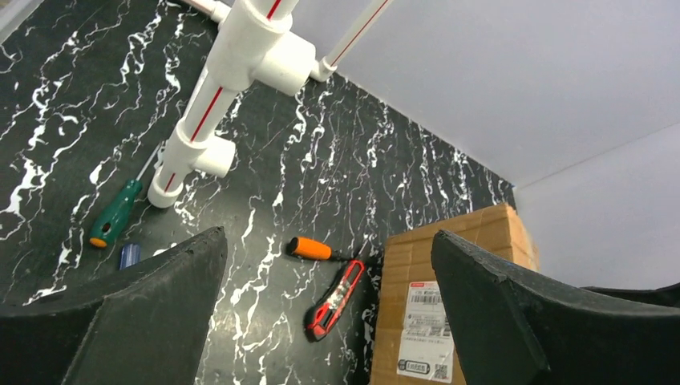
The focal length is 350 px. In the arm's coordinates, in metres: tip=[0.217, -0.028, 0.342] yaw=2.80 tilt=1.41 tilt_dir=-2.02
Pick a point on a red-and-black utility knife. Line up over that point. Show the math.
Red-and-black utility knife: pixel (321, 317)
Going straight down, the gripper lands at: (164, 326)
Error right in the picture ≈ 0.199 m
Error up in the picture ≈ 0.027 m
Picture right, in the arm's axes = (cos(yaw), sin(yaw)) = (cos(2.80), sin(2.80)) = (-0.942, 0.335)
Picture up, in the arm's axes = (-sin(yaw), cos(yaw)) = (-0.335, -0.942)
Move = error right × picture right + error up × picture up = 0.199 × (-0.942, 0.335) + 0.027 × (-0.335, -0.942) = (-0.197, 0.041) m
Goal = tip + move = (0.217, -0.028) + (-0.197, 0.041) = (0.020, 0.013) m
Distance to move = √((-0.197)² + 0.041²) = 0.201 m
Lined up before the move (within 0.02 m)? 0.201 ≥ 0.02, so no
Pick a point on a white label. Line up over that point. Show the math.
White label: pixel (426, 348)
Going straight down, the gripper lands at: (164, 326)
Error right in the picture ≈ 0.295 m
Error up in the picture ≈ -0.016 m
Picture right, in the arm's axes = (cos(yaw), sin(yaw)) = (cos(2.80), sin(2.80)) = (-0.942, 0.335)
Picture up, in the arm's axes = (-sin(yaw), cos(yaw)) = (-0.335, -0.942)
Move = error right × picture right + error up × picture up = 0.295 × (-0.942, 0.335) + (-0.016) × (-0.335, -0.942) = (-0.273, 0.114) m
Goal = tip + move = (0.217, -0.028) + (-0.273, 0.114) = (-0.056, 0.086) m
Distance to move = √((-0.273)² + 0.114²) = 0.296 m
Lined up before the move (within 0.02 m)? 0.296 ≥ 0.02, so no
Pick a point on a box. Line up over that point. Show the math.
Box: pixel (491, 228)
Going straight down, the gripper lands at: (164, 326)
Error right in the picture ≈ 0.351 m
Error up in the picture ≈ 0.132 m
Picture right, in the arm's axes = (cos(yaw), sin(yaw)) = (cos(2.80), sin(2.80)) = (-0.942, 0.335)
Picture up, in the arm's axes = (-sin(yaw), cos(yaw)) = (-0.335, -0.942)
Move = error right × picture right + error up × picture up = 0.351 × (-0.942, 0.335) + 0.132 × (-0.335, -0.942) = (-0.375, -0.007) m
Goal = tip + move = (0.217, -0.028) + (-0.375, -0.007) = (-0.158, -0.035) m
Distance to move = √((-0.375)² + (-0.007)²) = 0.375 m
Lined up before the move (within 0.02 m)? 0.375 ≥ 0.02, so no
